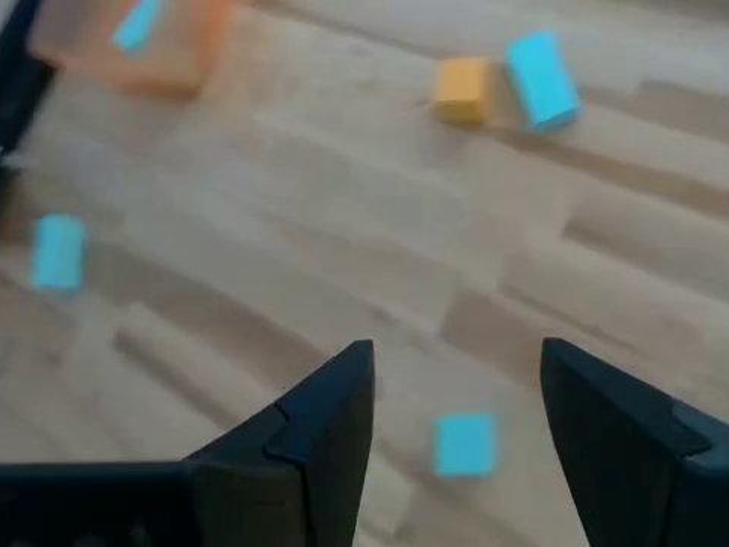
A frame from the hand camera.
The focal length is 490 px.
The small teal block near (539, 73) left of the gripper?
no
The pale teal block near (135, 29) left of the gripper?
yes
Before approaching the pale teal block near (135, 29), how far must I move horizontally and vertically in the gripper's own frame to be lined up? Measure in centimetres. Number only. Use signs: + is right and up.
-23.1, 10.2
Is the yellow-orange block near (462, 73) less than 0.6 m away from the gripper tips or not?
yes
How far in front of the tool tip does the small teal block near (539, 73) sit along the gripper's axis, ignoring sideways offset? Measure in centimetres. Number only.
24.7
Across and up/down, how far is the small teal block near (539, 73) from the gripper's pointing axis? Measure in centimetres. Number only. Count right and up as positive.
6.9, 6.7
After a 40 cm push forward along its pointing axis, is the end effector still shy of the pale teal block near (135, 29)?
no
